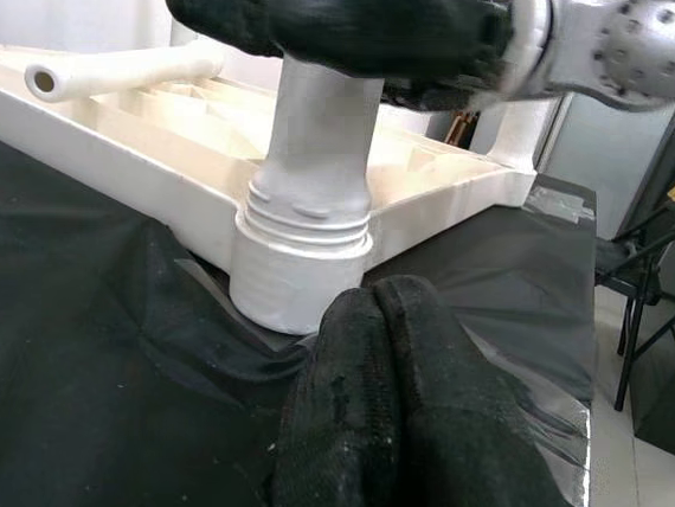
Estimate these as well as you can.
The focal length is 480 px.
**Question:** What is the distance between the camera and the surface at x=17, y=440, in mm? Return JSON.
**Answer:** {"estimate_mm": 130}

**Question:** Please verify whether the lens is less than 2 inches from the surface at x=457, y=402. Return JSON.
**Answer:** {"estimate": false}

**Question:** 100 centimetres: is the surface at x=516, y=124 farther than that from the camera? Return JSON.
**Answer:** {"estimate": false}

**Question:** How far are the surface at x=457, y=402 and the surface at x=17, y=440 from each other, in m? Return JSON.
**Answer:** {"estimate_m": 0.127}

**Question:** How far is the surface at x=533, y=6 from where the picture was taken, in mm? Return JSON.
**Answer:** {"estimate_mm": 182}

